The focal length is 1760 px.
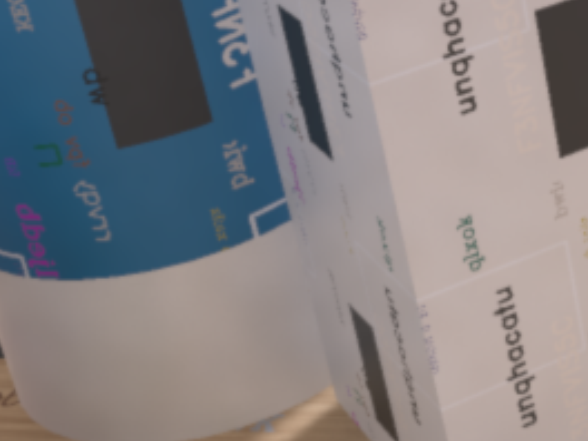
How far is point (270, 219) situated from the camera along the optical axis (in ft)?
1.169

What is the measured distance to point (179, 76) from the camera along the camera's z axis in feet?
1.107

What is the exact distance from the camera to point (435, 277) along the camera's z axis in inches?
11.31

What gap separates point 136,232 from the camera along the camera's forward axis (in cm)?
34.9
